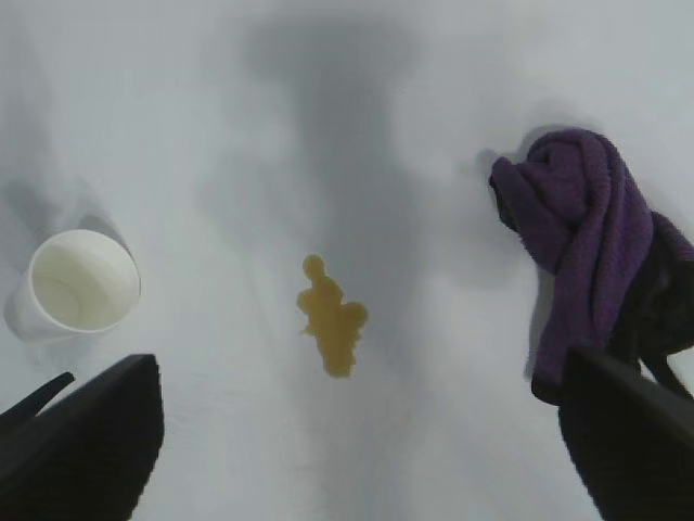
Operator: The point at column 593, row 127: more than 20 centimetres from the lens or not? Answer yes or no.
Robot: yes
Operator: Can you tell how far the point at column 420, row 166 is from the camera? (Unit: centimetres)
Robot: 30.1 centimetres
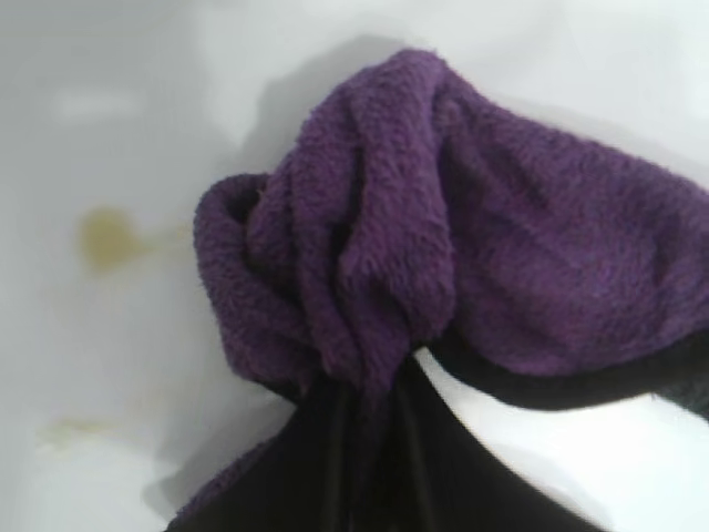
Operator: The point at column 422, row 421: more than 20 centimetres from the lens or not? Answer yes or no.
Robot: no
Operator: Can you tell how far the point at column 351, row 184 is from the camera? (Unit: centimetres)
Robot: 11.4 centimetres
